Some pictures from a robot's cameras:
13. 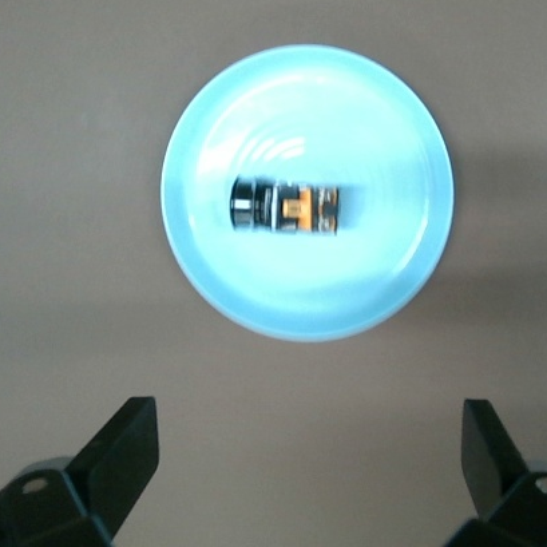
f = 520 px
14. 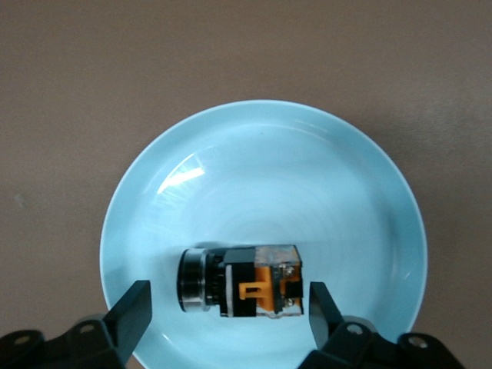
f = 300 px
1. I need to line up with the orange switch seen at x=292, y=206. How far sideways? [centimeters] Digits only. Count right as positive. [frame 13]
-2.0
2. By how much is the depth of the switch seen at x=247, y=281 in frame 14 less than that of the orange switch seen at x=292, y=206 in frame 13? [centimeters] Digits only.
15.9
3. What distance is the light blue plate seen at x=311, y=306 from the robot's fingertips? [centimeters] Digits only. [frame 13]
18.6
